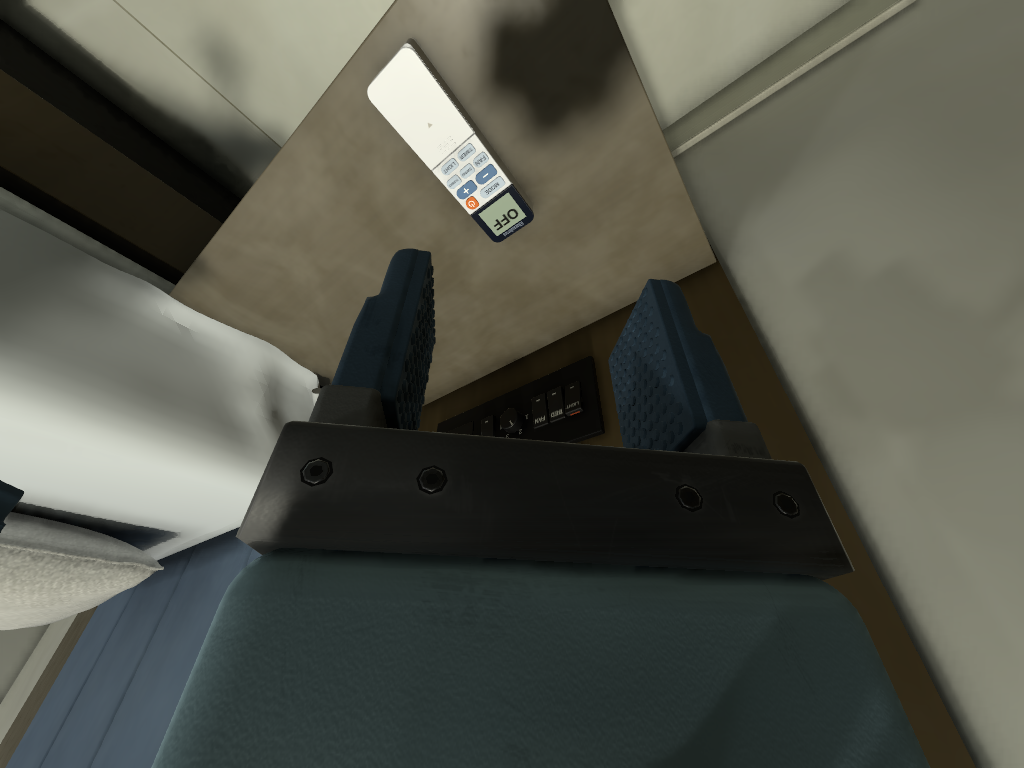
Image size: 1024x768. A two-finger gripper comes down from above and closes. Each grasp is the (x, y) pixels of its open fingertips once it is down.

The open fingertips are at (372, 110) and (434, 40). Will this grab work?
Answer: No

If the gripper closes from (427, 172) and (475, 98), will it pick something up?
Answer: Yes

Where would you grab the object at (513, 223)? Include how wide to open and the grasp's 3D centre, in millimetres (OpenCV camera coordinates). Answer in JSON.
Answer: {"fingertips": [[432, 178], [493, 126]], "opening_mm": 74, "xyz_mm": [-46, -209, 358]}

